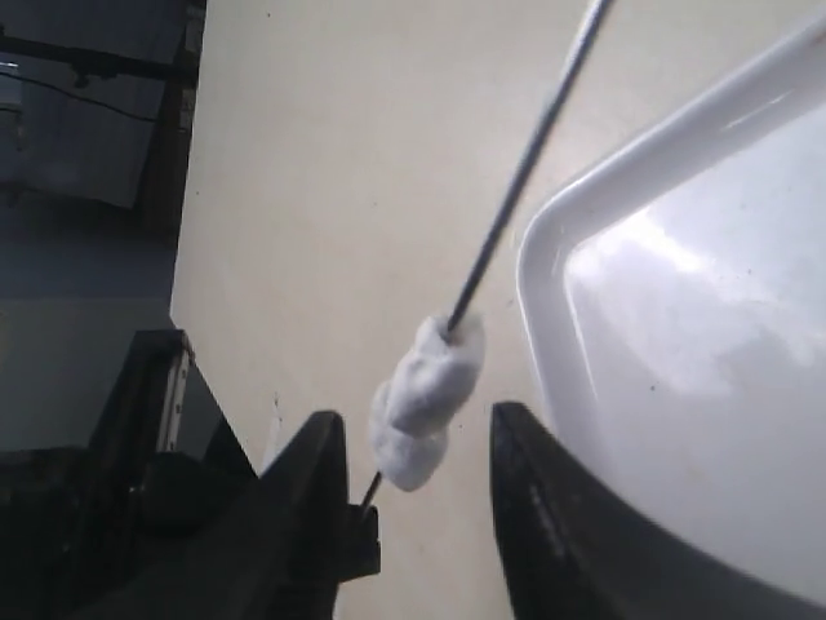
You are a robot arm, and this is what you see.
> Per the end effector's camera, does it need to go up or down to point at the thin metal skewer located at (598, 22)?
up
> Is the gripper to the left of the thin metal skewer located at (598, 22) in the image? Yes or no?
yes
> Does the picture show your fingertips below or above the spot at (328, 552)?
above
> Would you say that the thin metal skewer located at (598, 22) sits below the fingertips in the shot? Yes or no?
no
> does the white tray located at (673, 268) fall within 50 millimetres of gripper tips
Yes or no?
no
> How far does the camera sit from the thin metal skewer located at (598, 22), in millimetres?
224
